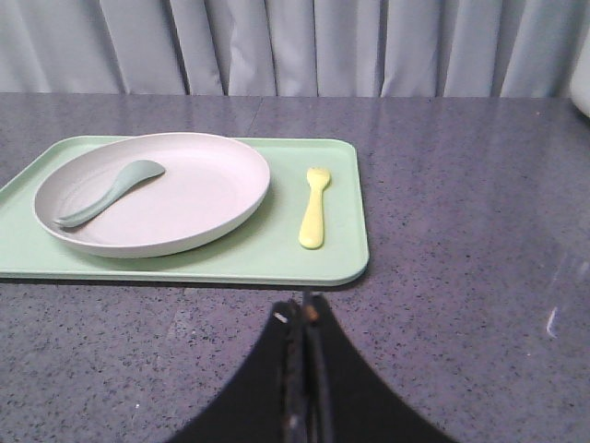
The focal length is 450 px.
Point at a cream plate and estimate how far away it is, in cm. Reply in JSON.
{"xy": [214, 184], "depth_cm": 50.4}
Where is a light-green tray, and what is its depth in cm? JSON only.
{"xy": [263, 253], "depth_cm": 40.1}
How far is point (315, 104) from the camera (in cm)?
72.5
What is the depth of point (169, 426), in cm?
26.9
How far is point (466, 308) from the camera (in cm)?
34.3
